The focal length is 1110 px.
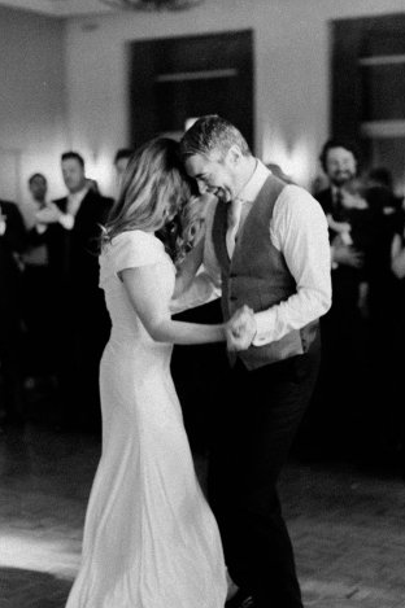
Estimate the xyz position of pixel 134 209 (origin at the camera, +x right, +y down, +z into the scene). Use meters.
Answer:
(-0.18, -0.26, 2.99)

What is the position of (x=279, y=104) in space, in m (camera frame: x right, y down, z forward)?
(0.68, -1.76, 9.80)

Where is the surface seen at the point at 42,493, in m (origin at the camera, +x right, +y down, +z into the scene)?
(-0.72, 0.85, 4.98)

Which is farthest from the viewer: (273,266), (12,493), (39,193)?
(39,193)

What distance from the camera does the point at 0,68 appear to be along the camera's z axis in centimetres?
1004

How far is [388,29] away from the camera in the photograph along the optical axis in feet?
30.4

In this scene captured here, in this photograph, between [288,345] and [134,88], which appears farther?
[134,88]

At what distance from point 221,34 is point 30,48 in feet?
6.03

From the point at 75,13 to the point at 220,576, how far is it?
8311 millimetres

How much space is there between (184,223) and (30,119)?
7.66 m

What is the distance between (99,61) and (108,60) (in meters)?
0.11

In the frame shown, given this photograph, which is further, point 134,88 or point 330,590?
point 134,88

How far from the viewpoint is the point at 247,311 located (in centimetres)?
270

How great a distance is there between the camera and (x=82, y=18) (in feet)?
35.2

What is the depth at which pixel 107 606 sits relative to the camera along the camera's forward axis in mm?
3060

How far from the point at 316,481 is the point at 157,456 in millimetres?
2151

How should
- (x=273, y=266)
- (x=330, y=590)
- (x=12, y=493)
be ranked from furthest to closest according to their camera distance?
(x=12, y=493)
(x=330, y=590)
(x=273, y=266)

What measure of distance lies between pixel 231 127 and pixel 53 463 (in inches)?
122

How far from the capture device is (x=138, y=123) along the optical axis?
34.9ft

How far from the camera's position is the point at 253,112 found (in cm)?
998

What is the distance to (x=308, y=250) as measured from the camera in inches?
109

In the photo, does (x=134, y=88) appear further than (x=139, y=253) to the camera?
Yes

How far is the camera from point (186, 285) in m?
3.28
